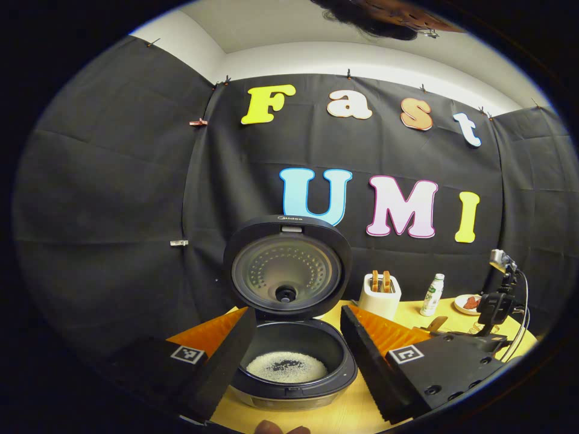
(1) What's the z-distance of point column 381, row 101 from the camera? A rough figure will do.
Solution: 79 cm
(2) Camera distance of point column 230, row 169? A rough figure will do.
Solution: 91 cm
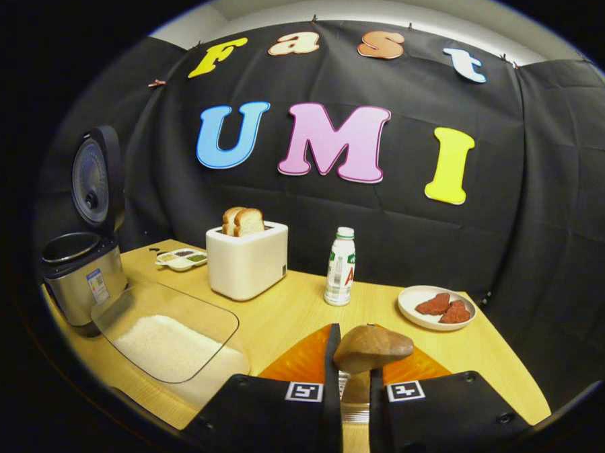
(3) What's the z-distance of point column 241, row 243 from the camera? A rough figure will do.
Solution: 43 cm
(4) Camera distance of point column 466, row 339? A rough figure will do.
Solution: 29 cm
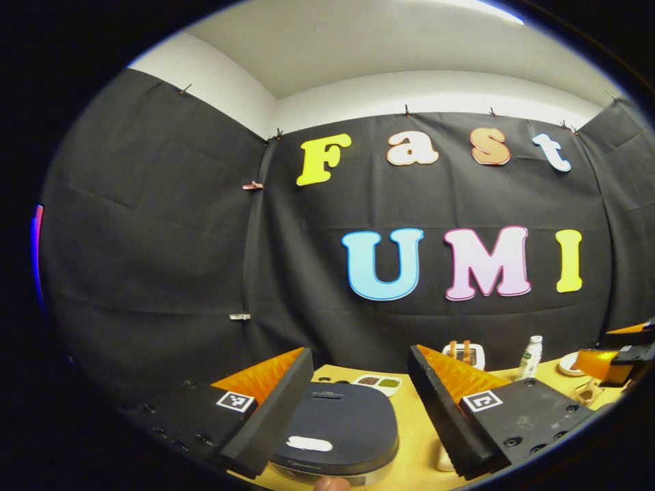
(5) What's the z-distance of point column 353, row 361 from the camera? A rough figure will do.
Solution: 78 cm
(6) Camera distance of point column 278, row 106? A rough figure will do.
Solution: 146 cm
